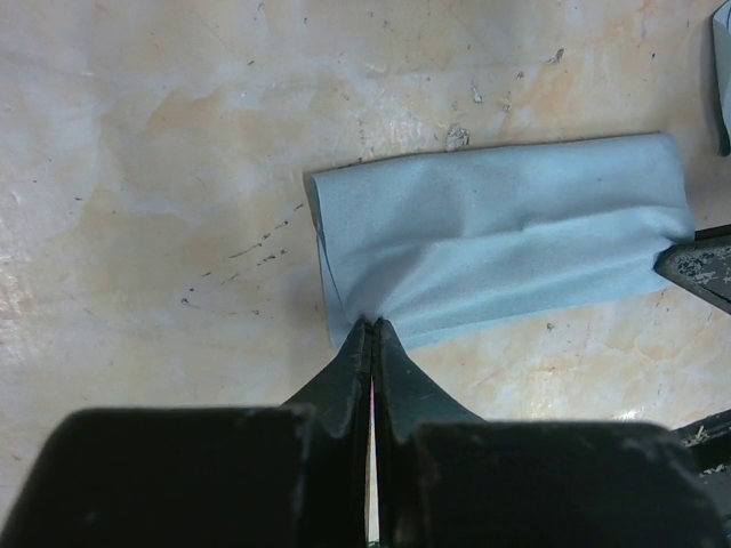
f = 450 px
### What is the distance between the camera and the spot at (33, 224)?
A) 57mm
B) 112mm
B

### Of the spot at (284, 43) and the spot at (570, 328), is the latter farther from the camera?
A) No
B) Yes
B

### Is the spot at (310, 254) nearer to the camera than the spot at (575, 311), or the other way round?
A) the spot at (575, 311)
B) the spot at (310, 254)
B

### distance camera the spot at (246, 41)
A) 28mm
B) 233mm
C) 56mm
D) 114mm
D

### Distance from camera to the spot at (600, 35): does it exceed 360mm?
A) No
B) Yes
A

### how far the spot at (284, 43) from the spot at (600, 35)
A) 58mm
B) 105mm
B

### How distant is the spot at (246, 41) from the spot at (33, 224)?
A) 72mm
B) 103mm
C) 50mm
A

